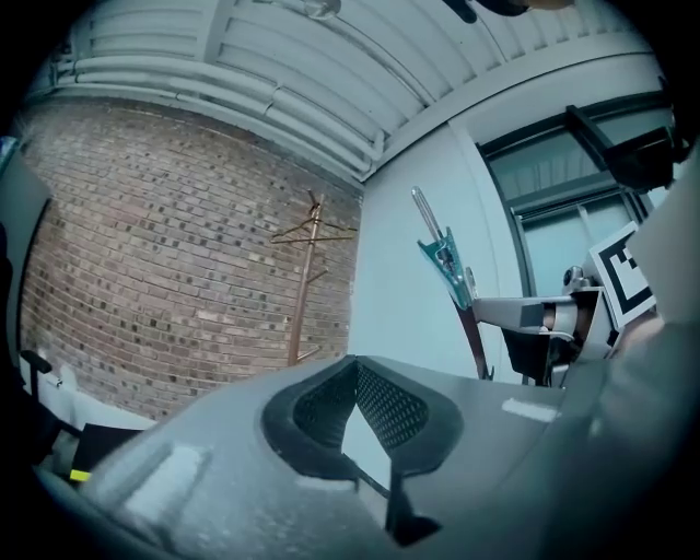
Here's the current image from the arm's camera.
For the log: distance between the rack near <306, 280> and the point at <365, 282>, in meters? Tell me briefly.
Straight line: 0.751 m.

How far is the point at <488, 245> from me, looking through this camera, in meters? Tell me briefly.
That's 0.633 m.

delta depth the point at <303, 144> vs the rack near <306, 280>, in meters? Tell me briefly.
The point at <303, 144> sits 0.527 m further back.

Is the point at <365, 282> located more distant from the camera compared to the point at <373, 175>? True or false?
False.

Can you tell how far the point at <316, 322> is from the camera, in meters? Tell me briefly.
About 1.138 m.

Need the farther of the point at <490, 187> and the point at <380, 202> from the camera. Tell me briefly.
My answer is the point at <380, 202>.

